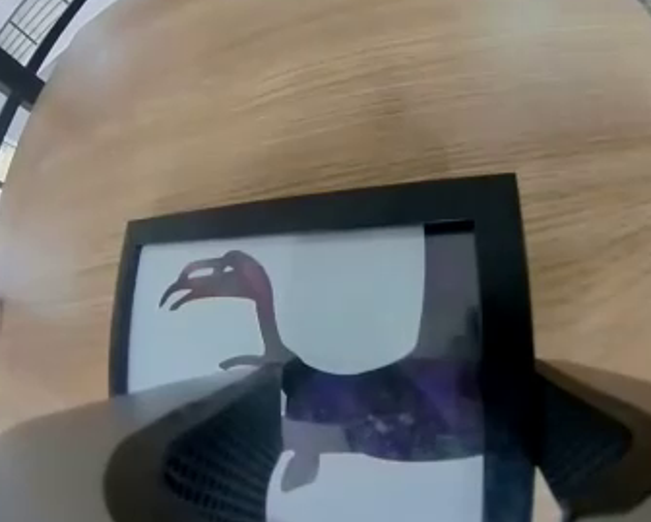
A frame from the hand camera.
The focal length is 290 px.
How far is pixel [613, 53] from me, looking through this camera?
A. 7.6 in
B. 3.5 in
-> B
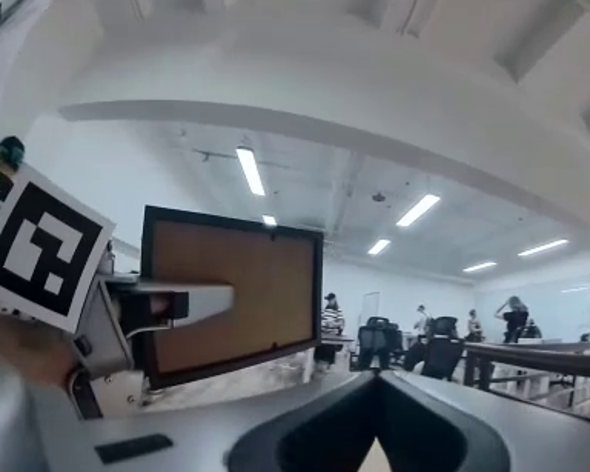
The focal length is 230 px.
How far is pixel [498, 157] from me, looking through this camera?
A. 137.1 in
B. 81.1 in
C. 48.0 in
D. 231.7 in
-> C
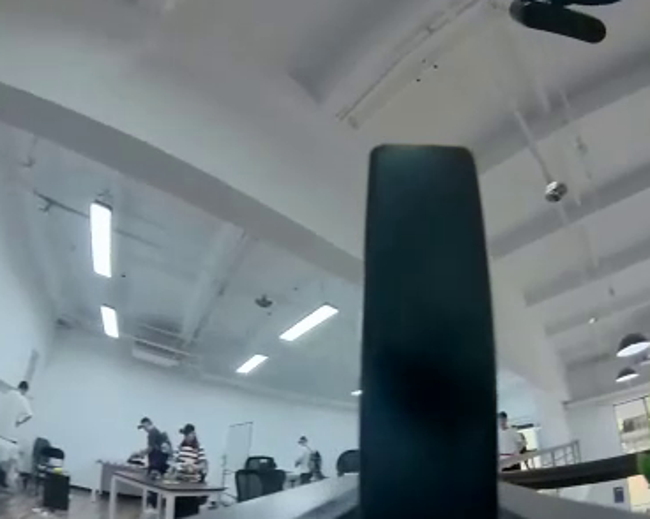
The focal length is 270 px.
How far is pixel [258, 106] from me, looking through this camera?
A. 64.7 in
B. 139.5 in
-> A
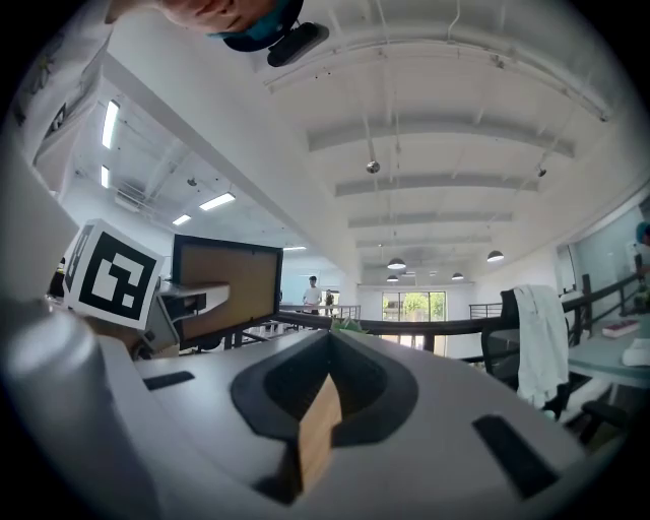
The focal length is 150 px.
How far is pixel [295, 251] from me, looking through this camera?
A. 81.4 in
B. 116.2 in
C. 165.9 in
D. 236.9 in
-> D
